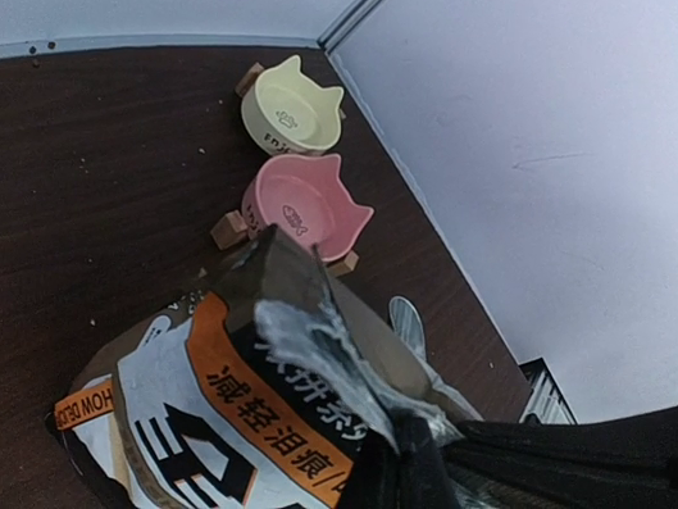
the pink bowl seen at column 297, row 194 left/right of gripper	left
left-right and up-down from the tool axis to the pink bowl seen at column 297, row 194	left 0.113 m, then down 0.090 m
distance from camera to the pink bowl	0.480 m
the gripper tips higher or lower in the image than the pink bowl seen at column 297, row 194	lower
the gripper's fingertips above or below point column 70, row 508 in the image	above
